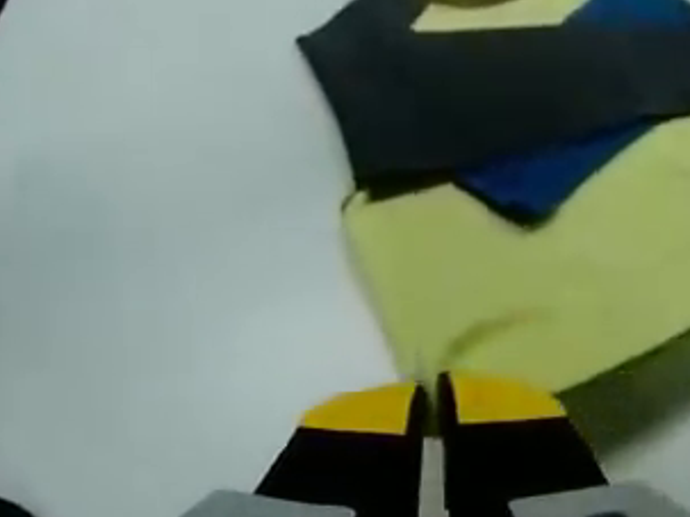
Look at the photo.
Q1. Could you estimate how far the yellow shirt at (643, 224) is from the camera?
A1. 23.8 cm

Q2. How much is the distance from the point at (60, 438) to the white table at (142, 178)?
A2. 17.8 cm

Q3. Which of the two, the point at (561, 194) or the white table at (142, 178), is further from the camera?
A3. the white table at (142, 178)

